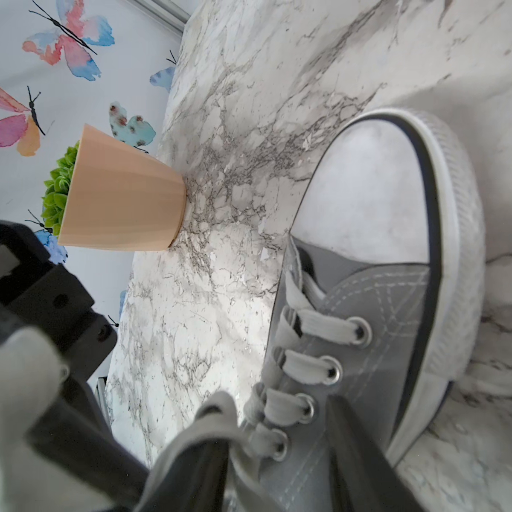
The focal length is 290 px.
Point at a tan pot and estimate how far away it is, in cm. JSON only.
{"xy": [128, 190], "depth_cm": 32.4}
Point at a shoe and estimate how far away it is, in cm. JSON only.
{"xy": [375, 315], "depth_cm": 9.2}
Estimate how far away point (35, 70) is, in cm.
51.3
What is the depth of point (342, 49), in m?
0.19
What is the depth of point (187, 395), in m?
0.28
